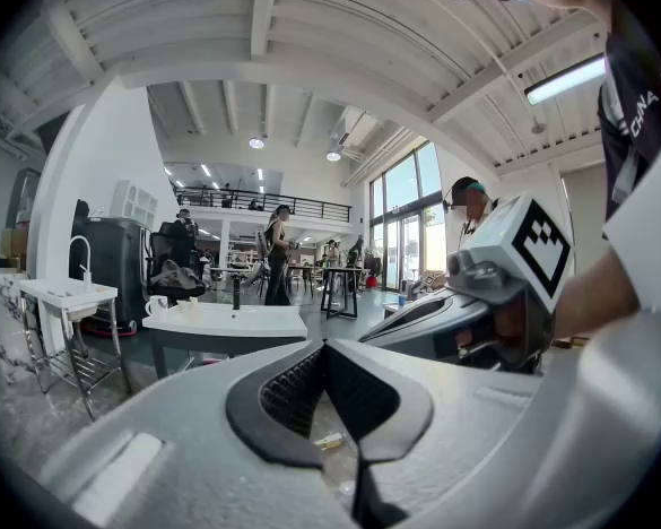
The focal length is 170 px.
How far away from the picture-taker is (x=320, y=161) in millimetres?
6561

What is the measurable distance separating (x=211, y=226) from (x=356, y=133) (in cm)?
648.0

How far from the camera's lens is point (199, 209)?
5204 millimetres

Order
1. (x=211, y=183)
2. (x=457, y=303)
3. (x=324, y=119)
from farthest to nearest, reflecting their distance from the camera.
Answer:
(x=211, y=183), (x=324, y=119), (x=457, y=303)

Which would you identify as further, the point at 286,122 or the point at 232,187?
the point at 232,187

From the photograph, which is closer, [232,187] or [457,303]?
[457,303]

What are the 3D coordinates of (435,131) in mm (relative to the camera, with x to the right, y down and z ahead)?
(1302, -1605, 1560)

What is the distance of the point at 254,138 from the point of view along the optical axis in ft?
14.880

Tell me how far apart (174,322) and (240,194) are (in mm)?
6915

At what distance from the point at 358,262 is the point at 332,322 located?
6.651 ft

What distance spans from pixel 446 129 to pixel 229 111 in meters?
6.733

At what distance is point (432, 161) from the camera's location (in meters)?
3.835

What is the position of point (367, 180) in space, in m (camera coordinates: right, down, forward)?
(1.530, -3.408, 6.384)

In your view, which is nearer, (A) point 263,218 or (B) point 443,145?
(B) point 443,145

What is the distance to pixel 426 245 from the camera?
167.47 inches

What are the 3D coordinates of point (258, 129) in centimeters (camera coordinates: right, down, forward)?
(-292.3, -548.3, 544.0)

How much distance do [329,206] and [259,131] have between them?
437.4 cm

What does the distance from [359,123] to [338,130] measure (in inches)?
28.97

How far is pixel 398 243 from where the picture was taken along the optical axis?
5165 millimetres

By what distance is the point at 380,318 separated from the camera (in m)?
2.594

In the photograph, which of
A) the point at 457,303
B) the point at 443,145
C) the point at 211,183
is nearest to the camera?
the point at 457,303

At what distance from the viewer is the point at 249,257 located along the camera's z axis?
616.0 cm

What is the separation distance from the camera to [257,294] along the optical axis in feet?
12.447
